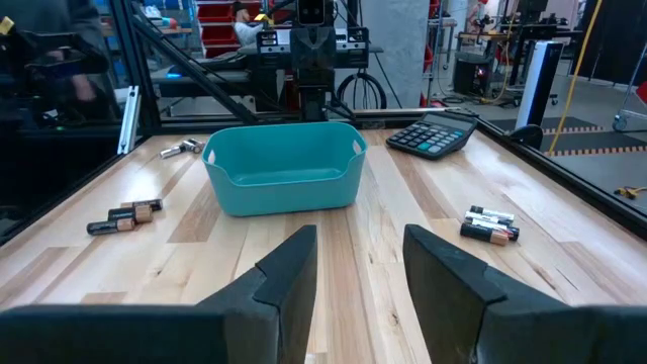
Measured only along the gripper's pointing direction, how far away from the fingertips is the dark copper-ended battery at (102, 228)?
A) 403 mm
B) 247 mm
B) 247 mm
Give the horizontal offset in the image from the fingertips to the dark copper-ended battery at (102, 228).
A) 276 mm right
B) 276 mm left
B) 276 mm left
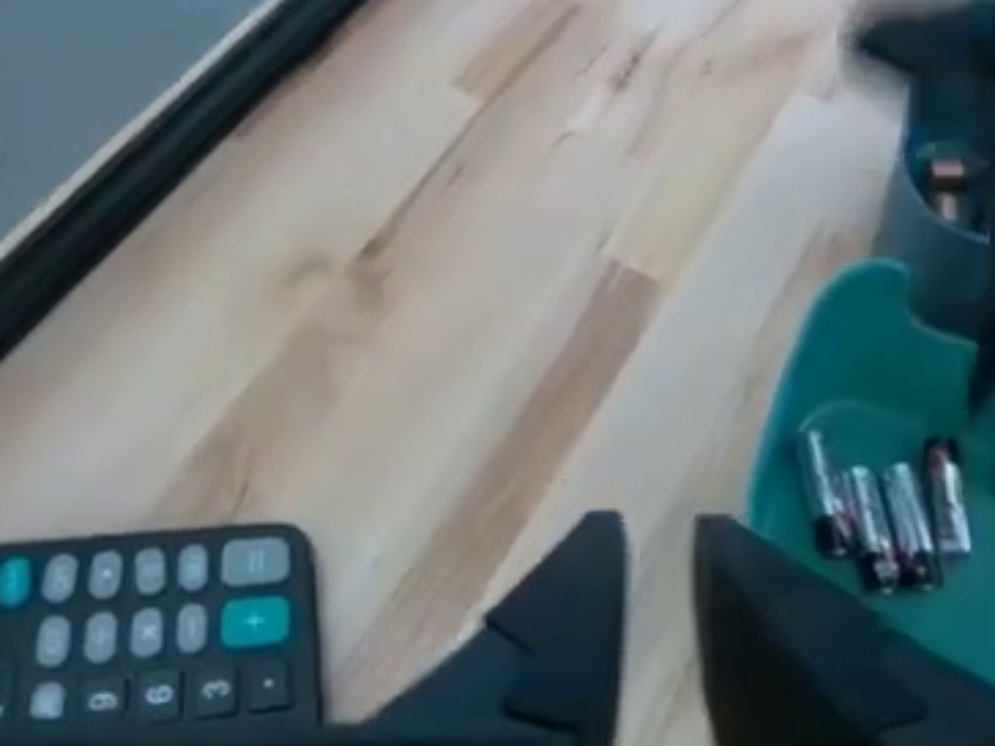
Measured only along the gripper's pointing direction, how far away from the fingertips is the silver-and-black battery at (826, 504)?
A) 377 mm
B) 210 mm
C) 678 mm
B) 210 mm
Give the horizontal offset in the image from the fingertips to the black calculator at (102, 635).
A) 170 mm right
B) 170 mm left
B) 170 mm left
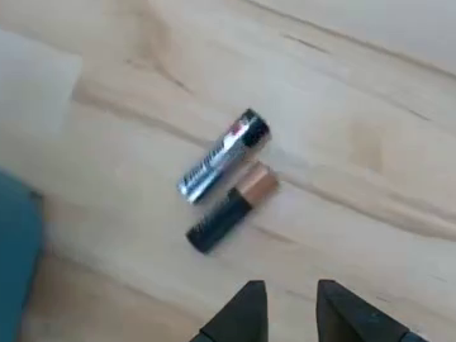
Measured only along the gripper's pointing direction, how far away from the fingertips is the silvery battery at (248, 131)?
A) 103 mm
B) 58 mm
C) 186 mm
A) 103 mm
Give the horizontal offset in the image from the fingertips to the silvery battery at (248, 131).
11 mm left
